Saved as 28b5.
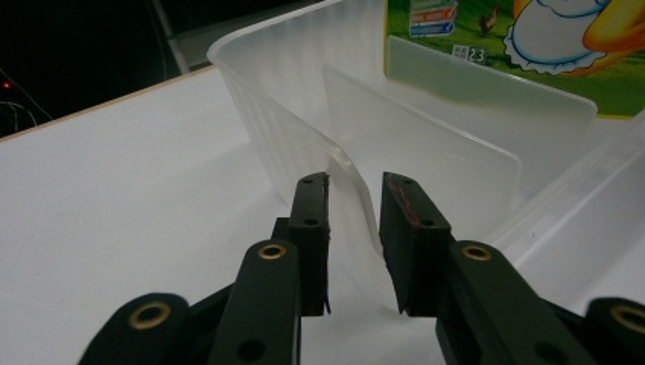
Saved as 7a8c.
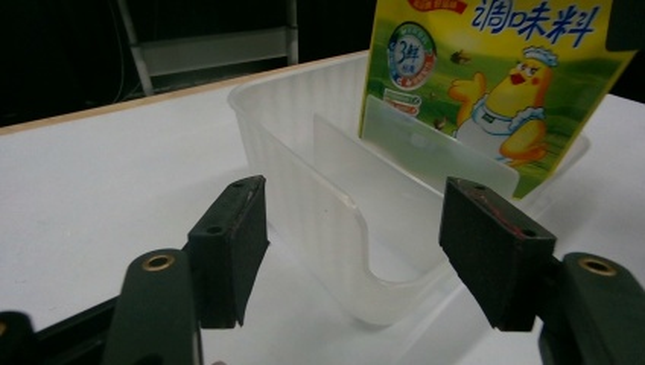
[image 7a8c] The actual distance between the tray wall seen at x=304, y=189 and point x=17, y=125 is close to 35.9 cm.
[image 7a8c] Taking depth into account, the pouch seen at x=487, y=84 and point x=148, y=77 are 157.3 cm apart.
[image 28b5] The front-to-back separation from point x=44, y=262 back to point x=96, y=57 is 104.2 cm.
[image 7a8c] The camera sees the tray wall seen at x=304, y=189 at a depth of 16.1 cm.
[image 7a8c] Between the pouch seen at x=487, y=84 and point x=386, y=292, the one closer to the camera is point x=386, y=292.
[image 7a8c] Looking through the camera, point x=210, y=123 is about 33.8 cm away.
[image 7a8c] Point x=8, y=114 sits 121.8 cm from the camera.
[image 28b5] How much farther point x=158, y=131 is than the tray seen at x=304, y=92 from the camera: 8.2 cm.
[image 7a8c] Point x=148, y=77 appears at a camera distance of 144.6 cm.
